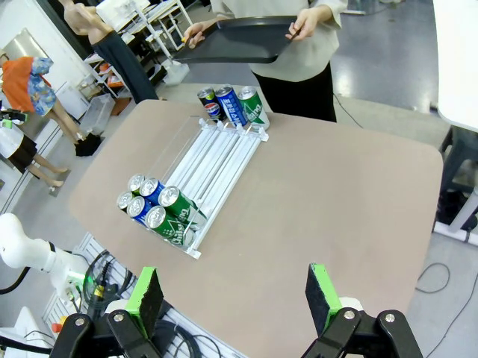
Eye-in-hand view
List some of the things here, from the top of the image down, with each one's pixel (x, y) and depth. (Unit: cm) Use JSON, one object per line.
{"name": "white table", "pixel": [165, 10], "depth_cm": 251.8}
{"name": "mannequin", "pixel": [84, 21], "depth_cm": 173.1}
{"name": "mannequin", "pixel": [25, 89], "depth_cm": 193.9}
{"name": "green soda can", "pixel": [249, 97], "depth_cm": 66.4}
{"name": "blue soda can", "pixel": [234, 110], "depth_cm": 75.1}
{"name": "clear plastic bin", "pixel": [95, 118], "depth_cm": 297.1}
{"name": "dark stool", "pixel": [464, 142], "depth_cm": 95.9}
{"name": "mannequin", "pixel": [20, 150], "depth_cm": 211.7}
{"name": "white can rack", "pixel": [210, 165], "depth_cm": 76.0}
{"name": "blue soda can", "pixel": [151, 189], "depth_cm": 59.5}
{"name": "green soda can", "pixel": [172, 198], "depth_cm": 55.5}
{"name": "blue soda can", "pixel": [138, 207], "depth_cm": 58.0}
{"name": "green soda can", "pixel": [169, 227], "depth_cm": 55.6}

